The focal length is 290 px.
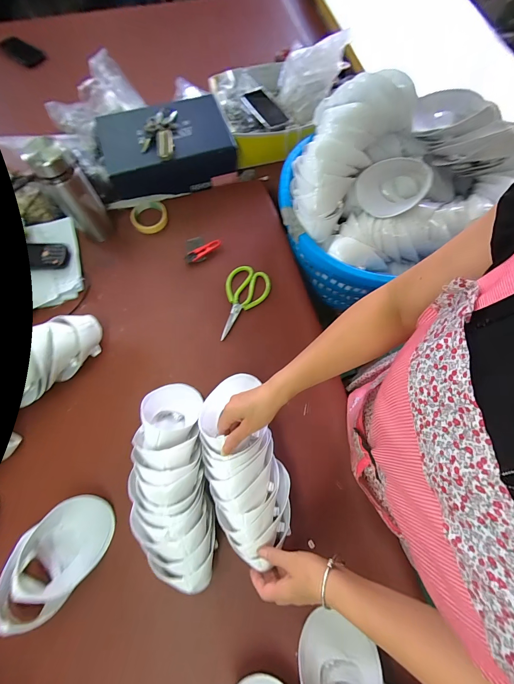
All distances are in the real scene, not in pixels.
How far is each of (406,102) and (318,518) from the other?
0.856 m

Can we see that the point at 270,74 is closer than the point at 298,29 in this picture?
Yes

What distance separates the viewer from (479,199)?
2.084ft

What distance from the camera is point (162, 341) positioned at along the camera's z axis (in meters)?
0.658

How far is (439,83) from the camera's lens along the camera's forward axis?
1.847 m

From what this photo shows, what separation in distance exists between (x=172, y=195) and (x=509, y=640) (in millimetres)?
926

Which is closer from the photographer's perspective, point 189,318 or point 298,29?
point 189,318

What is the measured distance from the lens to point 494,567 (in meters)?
0.189

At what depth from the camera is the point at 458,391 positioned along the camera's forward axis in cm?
20.8

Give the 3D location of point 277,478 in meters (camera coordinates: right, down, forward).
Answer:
(0.037, 0.245, 0.528)

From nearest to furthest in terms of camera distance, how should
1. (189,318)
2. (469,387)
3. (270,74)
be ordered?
1. (469,387)
2. (189,318)
3. (270,74)

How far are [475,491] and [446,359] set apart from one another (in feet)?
0.297

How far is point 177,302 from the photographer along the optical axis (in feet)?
2.288

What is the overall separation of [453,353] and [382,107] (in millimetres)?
631

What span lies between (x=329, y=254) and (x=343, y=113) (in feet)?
0.900

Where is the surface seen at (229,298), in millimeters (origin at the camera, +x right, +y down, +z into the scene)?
(-65, -104, 697)

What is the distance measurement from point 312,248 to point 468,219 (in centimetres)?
32.3

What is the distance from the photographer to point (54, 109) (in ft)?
2.774

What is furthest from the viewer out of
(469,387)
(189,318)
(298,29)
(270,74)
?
(298,29)

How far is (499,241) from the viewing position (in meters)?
0.204

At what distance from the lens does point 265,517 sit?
48.1cm

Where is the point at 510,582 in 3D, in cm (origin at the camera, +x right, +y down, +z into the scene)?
(15.6, 14.8, 18.1)

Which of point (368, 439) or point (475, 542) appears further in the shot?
point (368, 439)
